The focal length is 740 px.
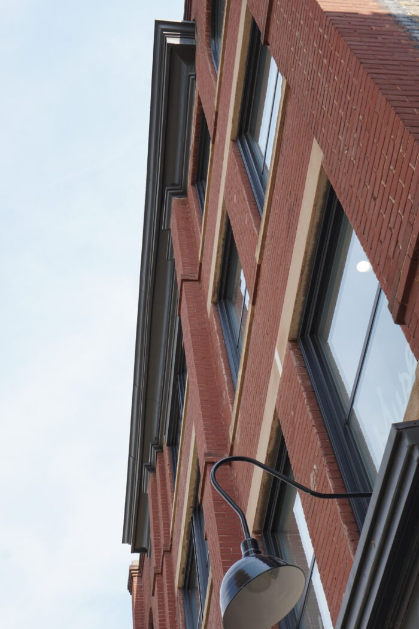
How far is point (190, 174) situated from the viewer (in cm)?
1602

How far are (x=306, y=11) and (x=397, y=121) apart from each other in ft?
7.77

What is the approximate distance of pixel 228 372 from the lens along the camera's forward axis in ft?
38.6

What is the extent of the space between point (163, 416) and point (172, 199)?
6.33m

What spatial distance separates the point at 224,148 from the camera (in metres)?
12.1

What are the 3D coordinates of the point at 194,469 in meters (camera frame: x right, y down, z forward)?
(-0.28, 2.93, 13.91)

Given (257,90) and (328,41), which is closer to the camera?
(328,41)

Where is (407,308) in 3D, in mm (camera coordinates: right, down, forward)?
(1304, -37, 4848)

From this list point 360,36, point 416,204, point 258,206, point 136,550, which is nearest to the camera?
point 416,204

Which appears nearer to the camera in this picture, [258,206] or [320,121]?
[320,121]

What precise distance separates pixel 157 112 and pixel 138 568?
16373 millimetres

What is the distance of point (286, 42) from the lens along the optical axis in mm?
7570

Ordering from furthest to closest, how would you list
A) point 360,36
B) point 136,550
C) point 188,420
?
point 136,550
point 188,420
point 360,36

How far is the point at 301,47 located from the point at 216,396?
6677 mm

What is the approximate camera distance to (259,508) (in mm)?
8742

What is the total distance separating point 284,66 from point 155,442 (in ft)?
48.9

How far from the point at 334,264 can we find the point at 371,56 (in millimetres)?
2082

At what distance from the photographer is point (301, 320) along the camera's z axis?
7.67m

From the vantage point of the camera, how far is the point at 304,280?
7.42 m

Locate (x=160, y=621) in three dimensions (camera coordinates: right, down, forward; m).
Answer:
(-1.15, 7.15, 17.20)

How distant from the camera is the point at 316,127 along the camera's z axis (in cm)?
661

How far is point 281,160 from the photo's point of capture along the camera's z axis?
28.2 feet

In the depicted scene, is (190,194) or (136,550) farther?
(136,550)
